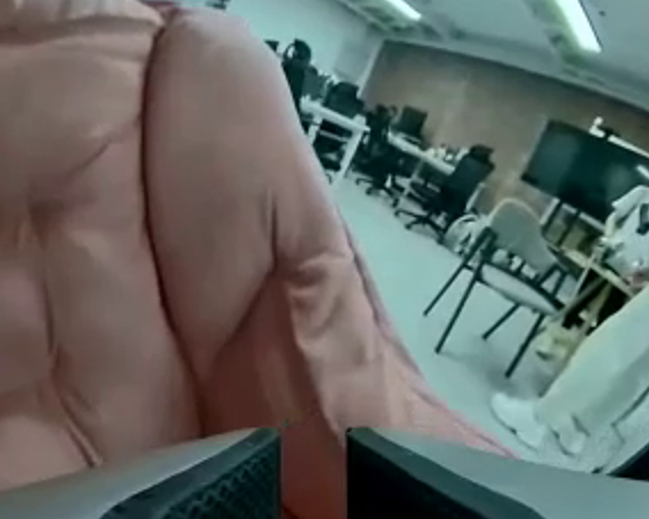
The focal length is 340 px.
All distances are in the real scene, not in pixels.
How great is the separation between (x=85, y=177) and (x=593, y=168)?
3.72 m

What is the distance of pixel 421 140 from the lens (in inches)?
201.66

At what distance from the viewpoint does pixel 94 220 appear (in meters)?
0.27

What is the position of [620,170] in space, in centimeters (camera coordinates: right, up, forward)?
(263.8, 79.0, 251.5)

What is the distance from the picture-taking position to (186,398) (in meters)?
0.32

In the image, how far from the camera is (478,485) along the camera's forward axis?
0.06 meters

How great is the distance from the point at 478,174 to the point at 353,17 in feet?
10.28

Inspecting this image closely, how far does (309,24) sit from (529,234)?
4.38 metres

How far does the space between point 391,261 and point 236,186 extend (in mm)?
2418

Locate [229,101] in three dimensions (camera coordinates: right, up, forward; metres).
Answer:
(-0.095, 0.160, 0.325)

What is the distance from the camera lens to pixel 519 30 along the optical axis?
11.764 feet

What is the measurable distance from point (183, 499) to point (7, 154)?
274mm

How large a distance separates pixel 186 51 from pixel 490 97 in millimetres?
5151

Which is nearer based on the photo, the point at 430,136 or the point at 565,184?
the point at 565,184

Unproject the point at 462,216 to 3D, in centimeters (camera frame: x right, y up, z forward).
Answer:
(154.8, 48.5, 372.7)

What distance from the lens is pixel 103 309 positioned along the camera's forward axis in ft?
0.90

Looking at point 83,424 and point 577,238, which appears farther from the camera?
point 577,238

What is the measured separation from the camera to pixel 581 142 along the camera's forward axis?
2796mm

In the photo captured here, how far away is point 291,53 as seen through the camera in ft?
7.34

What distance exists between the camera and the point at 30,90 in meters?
0.19

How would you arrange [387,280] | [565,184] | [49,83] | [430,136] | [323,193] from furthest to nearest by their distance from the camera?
[430,136] → [565,184] → [387,280] → [323,193] → [49,83]

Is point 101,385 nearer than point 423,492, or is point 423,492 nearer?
point 423,492

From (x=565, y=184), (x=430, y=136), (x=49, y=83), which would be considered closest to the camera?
(x=49, y=83)
